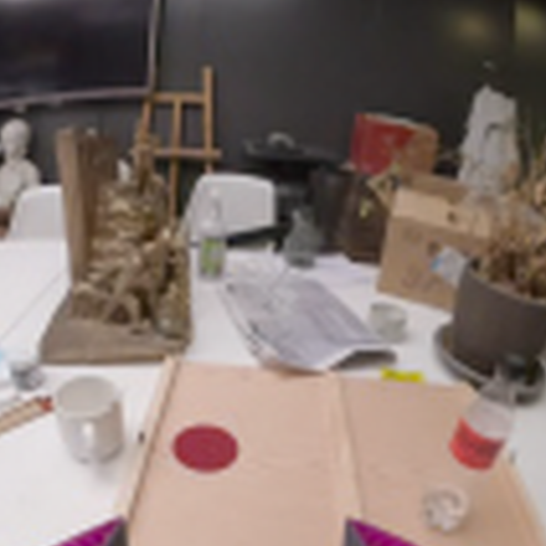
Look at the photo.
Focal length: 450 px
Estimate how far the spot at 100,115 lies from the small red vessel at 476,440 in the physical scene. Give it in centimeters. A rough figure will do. Somewhere around 264 cm.
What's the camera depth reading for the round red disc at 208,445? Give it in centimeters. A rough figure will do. I'd estimate 57 cm.
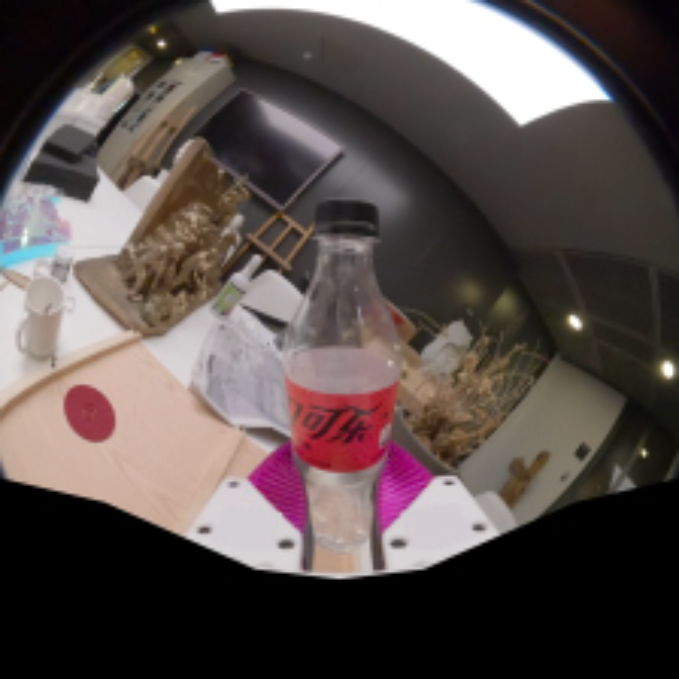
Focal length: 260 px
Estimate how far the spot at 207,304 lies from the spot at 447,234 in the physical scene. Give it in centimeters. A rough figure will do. Somewhere around 243 cm.
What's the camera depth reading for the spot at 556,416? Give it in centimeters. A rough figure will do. I'd estimate 260 cm.
